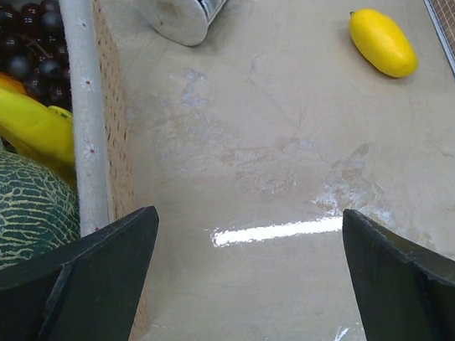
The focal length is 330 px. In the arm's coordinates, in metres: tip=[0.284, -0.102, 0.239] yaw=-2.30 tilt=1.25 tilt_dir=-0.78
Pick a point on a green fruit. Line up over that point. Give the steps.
Green fruit: at (35, 205)
Spot straight below the gripper: (223, 265)
Offset right in the image ~ -0.108 m
Offset up in the image ~ 0.010 m
Image right, in the arm's axes = (cos(yaw), sin(yaw)) = (cos(-2.30), sin(-2.30)) = (-0.666, -0.746)
Image up, in the arm's axes = (-sin(yaw), cos(yaw)) = (0.746, -0.666)
Move = offset right * image right + offset up * image up = -0.108 * (-0.666, -0.746) + 0.010 * (0.746, -0.666) = (0.079, 0.074) m
New position = tip + move = (0.284, -0.102) + (0.079, 0.074) = (0.363, -0.028) m
Length of the move = sqrt(0.079**2 + 0.074**2) = 0.108 m
Lined up to begin with (within 0.02 m)? 0.108 >= 0.02, so no
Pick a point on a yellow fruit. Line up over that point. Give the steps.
Yellow fruit: at (377, 36)
Spot straight below the gripper: (223, 265)
Offset right in the image ~ 0.193 m
Offset up in the image ~ 0.304 m
Image right, in the arm's axes = (cos(yaw), sin(yaw)) = (cos(-2.30), sin(-2.30)) = (-0.666, -0.746)
Image up, in the arm's axes = (-sin(yaw), cos(yaw)) = (0.746, -0.666)
Move = offset right * image right + offset up * image up = 0.193 * (-0.666, -0.746) + 0.304 * (0.746, -0.666) = (0.098, -0.346) m
New position = tip + move = (0.284, -0.102) + (0.098, -0.346) = (0.382, -0.448) m
Length of the move = sqrt(0.098**2 + (-0.346)**2) = 0.360 m
Lined up to begin with (within 0.02 m)? 0.360 >= 0.02, so no
